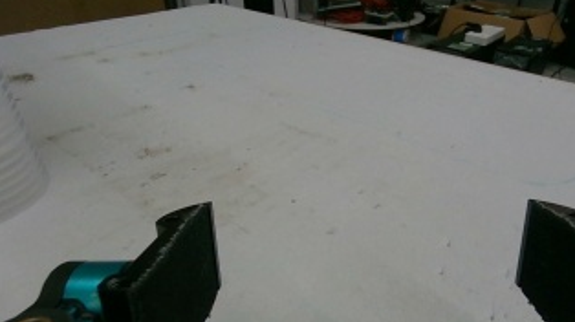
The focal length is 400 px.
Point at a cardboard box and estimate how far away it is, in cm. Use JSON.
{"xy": [531, 22], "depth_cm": 211.2}
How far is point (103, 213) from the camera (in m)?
0.203
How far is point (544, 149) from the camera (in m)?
0.265
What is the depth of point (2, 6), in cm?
161.9
